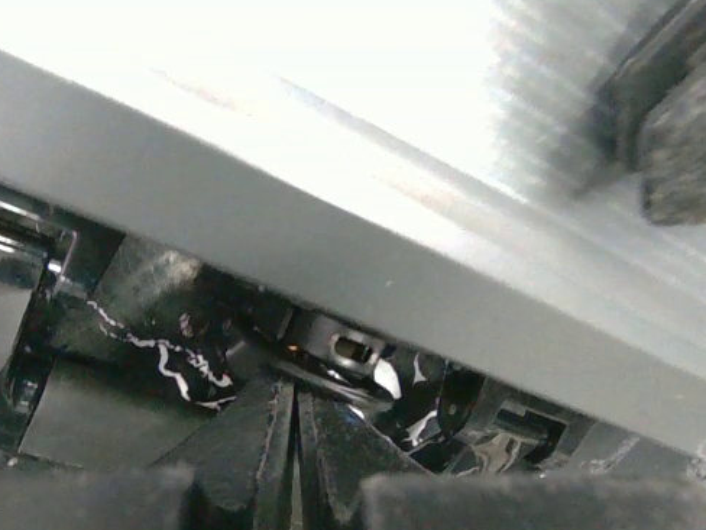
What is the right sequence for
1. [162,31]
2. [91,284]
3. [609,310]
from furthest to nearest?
[91,284] → [609,310] → [162,31]

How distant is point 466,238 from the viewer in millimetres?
74

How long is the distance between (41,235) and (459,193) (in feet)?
0.250

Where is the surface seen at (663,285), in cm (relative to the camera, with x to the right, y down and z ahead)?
(4.2, 0.3, 8.7)

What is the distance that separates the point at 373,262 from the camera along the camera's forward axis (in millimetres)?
73

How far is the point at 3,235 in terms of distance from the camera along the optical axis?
0.106 m

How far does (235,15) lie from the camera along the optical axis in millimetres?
65

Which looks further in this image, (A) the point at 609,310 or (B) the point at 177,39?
(A) the point at 609,310

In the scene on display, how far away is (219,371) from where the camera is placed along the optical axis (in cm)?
16.4

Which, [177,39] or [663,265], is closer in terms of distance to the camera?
[177,39]

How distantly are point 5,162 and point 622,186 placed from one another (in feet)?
0.232

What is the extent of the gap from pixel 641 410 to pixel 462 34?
0.200ft

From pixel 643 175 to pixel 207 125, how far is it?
0.044 metres

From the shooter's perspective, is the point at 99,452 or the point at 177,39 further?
the point at 99,452

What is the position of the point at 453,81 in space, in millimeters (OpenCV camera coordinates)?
(11, -21, 73)

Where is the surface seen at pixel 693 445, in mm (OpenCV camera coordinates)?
(54, 29, 103)

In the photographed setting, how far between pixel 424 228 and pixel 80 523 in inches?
1.98

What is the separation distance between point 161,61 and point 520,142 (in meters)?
0.041

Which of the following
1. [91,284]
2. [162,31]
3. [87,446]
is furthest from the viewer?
[87,446]

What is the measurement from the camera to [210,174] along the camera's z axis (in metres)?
0.064

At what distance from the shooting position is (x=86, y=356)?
0.492ft

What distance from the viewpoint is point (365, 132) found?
71 mm

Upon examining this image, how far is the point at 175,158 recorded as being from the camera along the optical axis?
0.203 feet
